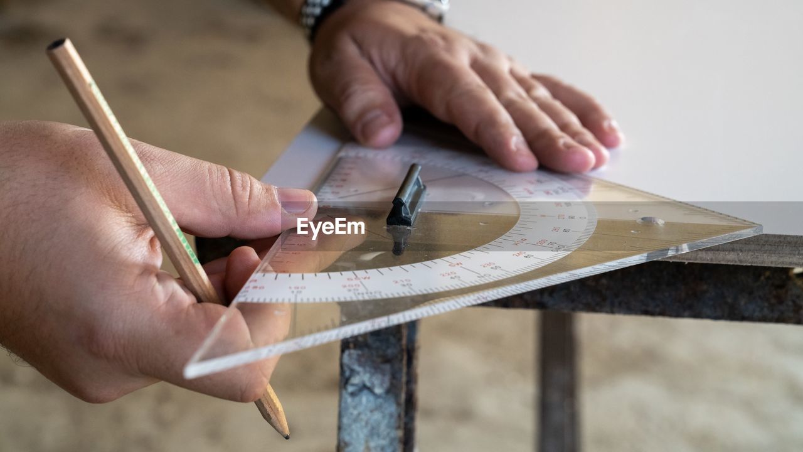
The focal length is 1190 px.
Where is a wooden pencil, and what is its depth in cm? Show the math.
Position in the image: (147, 193)
Endpoints: (54, 42), (288, 437)
Span in pixels = sqrt((288 - 54)**2 + (437 - 42)**2) = 459 px
Physical span ~ 16.5 cm
Distance from the camera = focal length * physical span / span in pixels = 1190 * 16.5 / 459 = 42.8 cm
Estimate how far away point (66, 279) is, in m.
0.453
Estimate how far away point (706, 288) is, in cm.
56.9
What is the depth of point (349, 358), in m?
0.567
